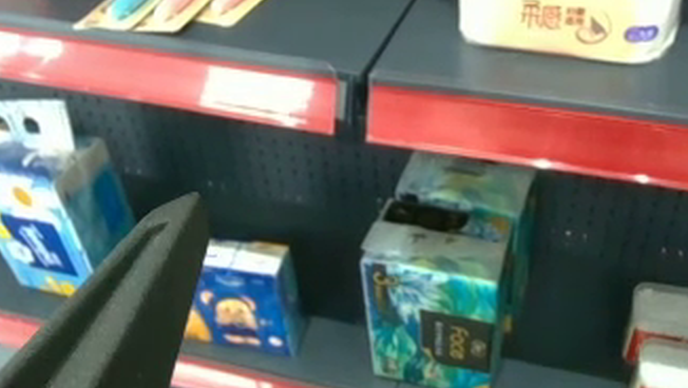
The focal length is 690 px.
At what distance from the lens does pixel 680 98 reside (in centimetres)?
44.3

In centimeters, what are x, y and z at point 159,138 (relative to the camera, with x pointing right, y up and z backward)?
(-23.5, 7.0, -93.9)

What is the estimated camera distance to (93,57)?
21.92 inches

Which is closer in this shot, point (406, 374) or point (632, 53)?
point (632, 53)

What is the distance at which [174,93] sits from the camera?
1.774ft

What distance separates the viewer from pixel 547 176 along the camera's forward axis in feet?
2.533

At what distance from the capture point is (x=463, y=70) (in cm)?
48.7

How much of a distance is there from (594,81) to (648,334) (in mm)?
359

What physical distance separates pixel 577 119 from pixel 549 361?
0.393 m

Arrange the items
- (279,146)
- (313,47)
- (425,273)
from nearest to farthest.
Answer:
(313,47)
(425,273)
(279,146)

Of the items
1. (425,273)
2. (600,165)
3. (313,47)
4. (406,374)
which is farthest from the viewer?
(406,374)

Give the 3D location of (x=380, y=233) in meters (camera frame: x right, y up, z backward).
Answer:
(0.037, -0.038, -0.656)

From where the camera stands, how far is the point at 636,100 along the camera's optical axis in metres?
0.445

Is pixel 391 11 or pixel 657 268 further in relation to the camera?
pixel 657 268

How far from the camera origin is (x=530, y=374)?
0.737 meters

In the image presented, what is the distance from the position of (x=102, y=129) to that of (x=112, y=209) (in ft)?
0.627

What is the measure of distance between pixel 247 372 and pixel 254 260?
0.449 feet

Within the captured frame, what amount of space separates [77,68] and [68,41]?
21 mm

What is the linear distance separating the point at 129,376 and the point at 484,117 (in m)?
0.398

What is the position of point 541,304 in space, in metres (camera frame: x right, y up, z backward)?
(0.237, -0.134, -0.803)

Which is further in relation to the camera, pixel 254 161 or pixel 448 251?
pixel 254 161

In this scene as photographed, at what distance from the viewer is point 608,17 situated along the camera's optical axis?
468mm

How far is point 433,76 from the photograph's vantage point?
0.482m
